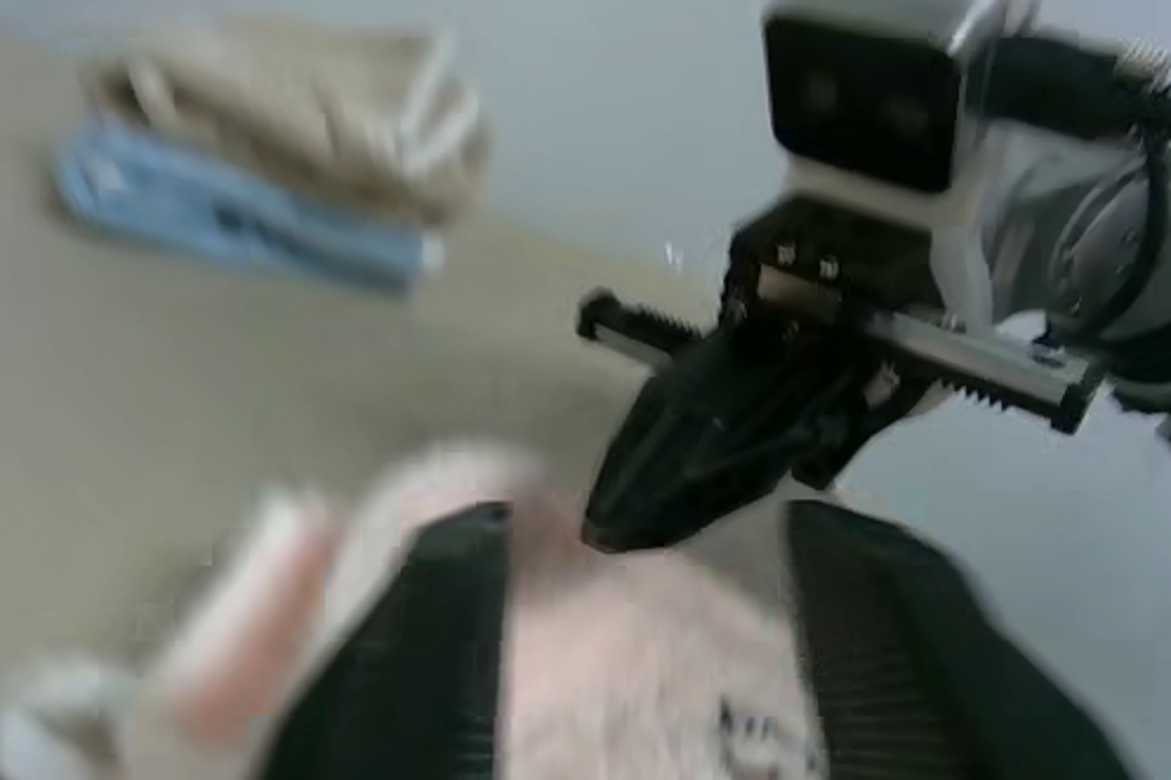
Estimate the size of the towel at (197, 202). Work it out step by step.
Real span ≈ 14.1 cm
Endpoints: (60, 160), (425, 272)
Span in the image = √((425 - 60)² + (272 - 160)²) = 382 px
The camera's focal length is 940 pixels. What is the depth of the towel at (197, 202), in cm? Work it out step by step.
Distance = focal length · real span / span in the image = 940 · 14.1 / 382 = 34.7 cm
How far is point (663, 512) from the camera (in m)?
0.17
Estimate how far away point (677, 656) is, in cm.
23.2
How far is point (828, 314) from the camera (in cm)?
20.2
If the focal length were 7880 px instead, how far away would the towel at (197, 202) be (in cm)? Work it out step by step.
Distance = focal length · real span / span in the image = 7880 · 14.1 / 382 = 290.9 cm
